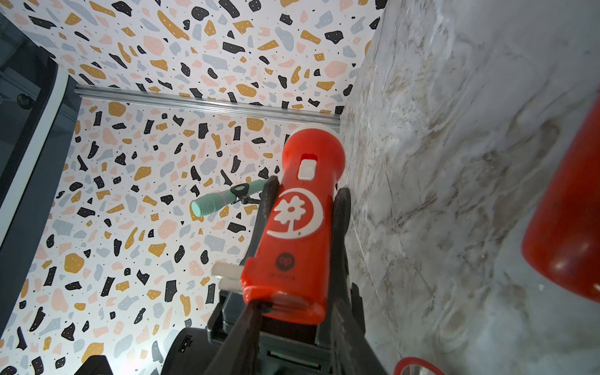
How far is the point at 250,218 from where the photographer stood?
0.716 metres

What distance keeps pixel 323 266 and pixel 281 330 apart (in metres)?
0.056

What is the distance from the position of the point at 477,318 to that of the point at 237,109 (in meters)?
0.793

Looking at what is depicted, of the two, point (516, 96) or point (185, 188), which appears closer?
point (516, 96)

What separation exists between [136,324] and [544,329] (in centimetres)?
85.1

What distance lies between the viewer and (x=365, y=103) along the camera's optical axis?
18.52 inches

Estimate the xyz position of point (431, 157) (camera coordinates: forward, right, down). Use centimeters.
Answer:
(22.4, 13.5, -2.9)

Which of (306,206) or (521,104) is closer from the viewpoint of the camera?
(306,206)

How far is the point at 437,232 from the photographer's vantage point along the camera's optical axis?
0.203 m

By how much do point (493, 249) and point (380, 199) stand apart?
0.194 meters

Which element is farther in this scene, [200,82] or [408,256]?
[200,82]

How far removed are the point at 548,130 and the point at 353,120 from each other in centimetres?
45.2

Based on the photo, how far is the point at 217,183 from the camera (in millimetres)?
739

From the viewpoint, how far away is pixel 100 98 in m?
0.775

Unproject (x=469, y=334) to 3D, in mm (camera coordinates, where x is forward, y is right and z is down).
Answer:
(159, 123, 99)

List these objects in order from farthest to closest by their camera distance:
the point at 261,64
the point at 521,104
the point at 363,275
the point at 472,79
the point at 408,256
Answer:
1. the point at 261,64
2. the point at 363,275
3. the point at 408,256
4. the point at 472,79
5. the point at 521,104

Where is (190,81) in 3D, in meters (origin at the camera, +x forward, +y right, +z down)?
(0.695, -0.356, -0.322)

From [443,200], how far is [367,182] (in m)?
0.207

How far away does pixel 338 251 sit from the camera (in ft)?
0.363

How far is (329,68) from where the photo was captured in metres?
0.601

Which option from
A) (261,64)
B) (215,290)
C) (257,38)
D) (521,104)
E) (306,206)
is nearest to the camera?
(306,206)

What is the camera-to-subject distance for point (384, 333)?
28.3cm

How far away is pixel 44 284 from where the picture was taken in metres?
0.644
